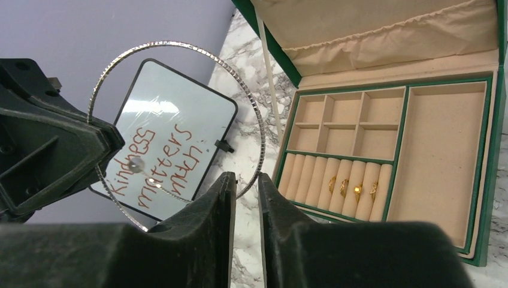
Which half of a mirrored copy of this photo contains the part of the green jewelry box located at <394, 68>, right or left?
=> Left.
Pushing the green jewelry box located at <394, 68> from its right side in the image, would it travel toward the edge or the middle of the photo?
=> The middle.
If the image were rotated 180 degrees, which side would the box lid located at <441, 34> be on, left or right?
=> Left.
